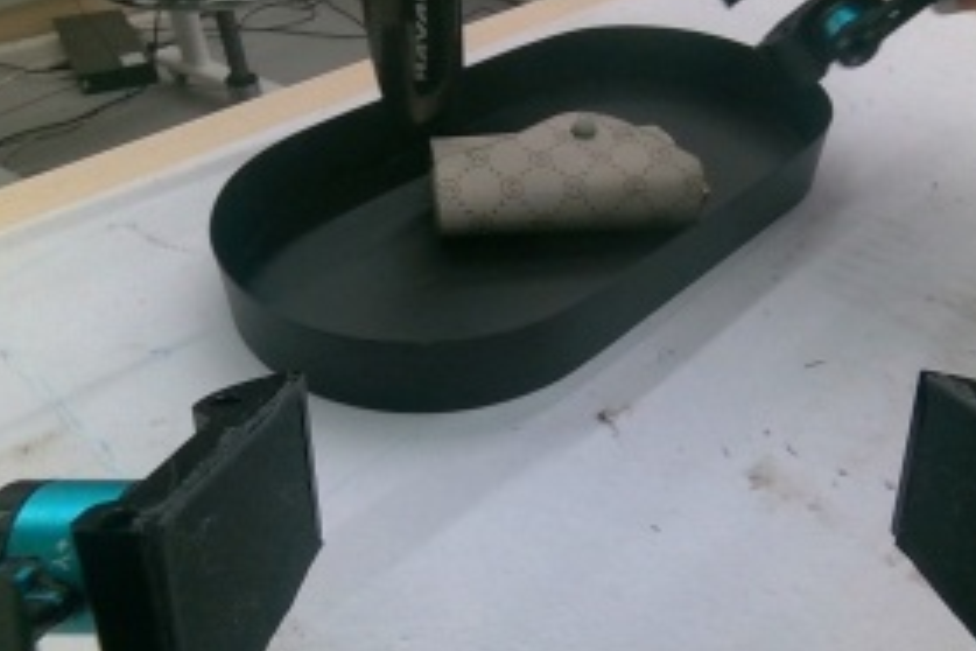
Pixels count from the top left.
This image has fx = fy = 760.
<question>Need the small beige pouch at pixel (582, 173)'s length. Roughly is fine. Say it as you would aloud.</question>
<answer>One hundred eight millimetres.</answer>
